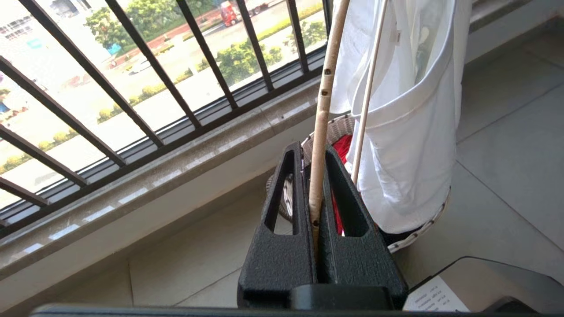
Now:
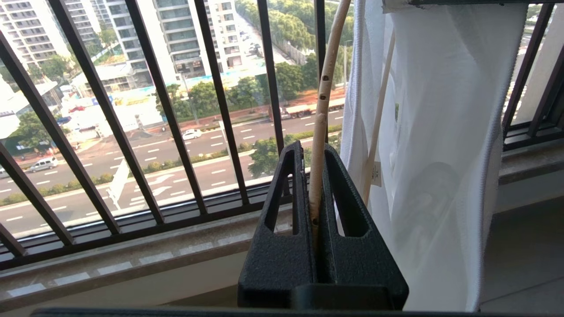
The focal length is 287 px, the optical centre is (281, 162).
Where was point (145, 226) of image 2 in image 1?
[148, 153]
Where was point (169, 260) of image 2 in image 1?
[181, 175]
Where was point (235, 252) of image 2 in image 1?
[238, 154]
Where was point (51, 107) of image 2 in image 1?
out of view
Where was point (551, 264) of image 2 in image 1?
[512, 98]
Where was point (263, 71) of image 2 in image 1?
out of view
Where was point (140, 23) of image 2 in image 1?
out of view
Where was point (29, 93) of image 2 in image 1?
out of view
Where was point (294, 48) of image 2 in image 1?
out of view
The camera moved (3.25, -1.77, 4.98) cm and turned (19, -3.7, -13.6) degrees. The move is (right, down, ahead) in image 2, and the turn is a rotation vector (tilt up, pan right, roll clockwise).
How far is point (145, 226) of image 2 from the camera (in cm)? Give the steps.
Match in image 1: (148, 153)
Lens distortion: small
Without the rotation = (148, 153) rotated by (-19, 3.7, 13.6) degrees = (161, 219)
Parallax in x = 161 − 145 = 16 px
Pixels from centre = 161 − 281 = -120 px
Depth = (focal length × move right − pixels from centre × move ahead) / parallax = (287 × 3.25 − (-120) × 4.98) / 16 = (932.75 − (-597.6)) / 16 = 1530.35 / 16 = 95.6 cm
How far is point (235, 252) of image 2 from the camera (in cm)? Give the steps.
Match in image 1: (238, 154)
Lens distortion: small
Without the rotation = (238, 154) rotated by (-19, 3.7, 13.6) degrees = (247, 242)
Parallax in x = 247 − 235 = 12 px
Pixels from centre = 247 − 281 = -34 px
Depth = (focal length × move right − pixels from centre × move ahead) / parallax = (287 × 3.25 − (-34) × 4.98) / 12 = (932.75 − (-169.32)) / 12 = 1102.07 / 12 = 91.8 cm
